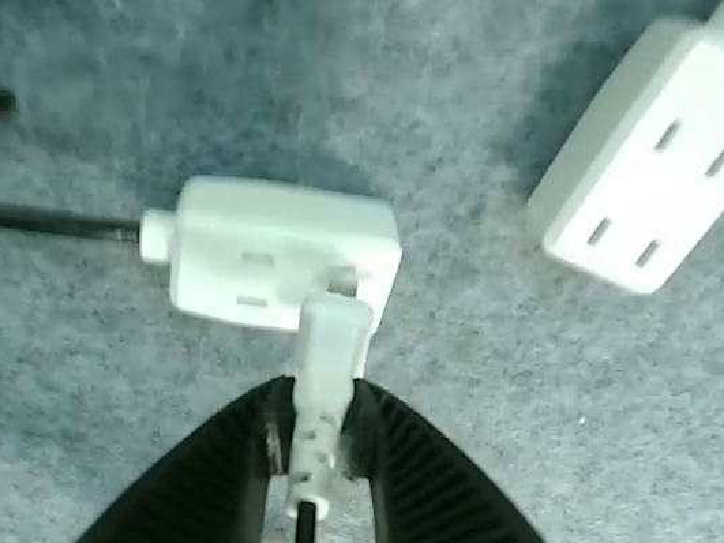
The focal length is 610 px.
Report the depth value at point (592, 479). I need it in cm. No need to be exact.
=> approx. 20 cm
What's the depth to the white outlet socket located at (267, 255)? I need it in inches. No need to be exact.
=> approx. 5 in
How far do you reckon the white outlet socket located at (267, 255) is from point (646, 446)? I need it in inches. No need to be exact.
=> approx. 5 in
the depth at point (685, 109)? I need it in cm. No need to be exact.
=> approx. 11 cm
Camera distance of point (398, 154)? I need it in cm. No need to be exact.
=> approx. 14 cm
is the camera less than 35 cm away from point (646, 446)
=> yes
